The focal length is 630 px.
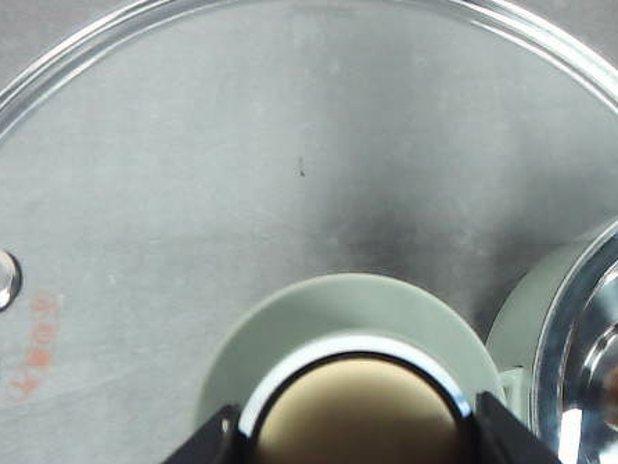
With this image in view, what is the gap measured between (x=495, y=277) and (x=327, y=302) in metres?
0.329

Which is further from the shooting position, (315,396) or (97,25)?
(97,25)

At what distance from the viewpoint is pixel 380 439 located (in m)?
0.109

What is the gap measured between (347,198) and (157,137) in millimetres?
150

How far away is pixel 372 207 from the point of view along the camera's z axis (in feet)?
1.519

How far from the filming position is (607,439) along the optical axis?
1.132 feet

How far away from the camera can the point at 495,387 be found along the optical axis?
0.479 ft

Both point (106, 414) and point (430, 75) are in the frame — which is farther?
point (430, 75)

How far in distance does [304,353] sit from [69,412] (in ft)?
1.243

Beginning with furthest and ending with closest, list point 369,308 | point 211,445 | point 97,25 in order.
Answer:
1. point 97,25
2. point 369,308
3. point 211,445

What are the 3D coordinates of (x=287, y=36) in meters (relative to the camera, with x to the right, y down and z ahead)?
(-0.016, -0.153, 0.509)

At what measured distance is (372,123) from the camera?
481 millimetres

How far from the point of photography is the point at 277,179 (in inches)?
18.72

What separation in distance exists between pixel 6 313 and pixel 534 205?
15.35 inches

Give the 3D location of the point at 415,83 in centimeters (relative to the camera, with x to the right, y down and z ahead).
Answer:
(8.2, -11.5, 49.0)

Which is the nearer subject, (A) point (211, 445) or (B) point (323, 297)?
(A) point (211, 445)

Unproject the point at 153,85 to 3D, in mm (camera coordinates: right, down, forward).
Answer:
(-118, -112, 503)

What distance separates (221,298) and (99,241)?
3.90 inches

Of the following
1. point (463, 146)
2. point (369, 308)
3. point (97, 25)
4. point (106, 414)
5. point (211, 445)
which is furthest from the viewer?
point (463, 146)

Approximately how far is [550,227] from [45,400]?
377mm

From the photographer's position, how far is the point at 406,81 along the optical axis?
49.1cm

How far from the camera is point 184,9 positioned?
194mm

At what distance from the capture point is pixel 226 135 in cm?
48.8
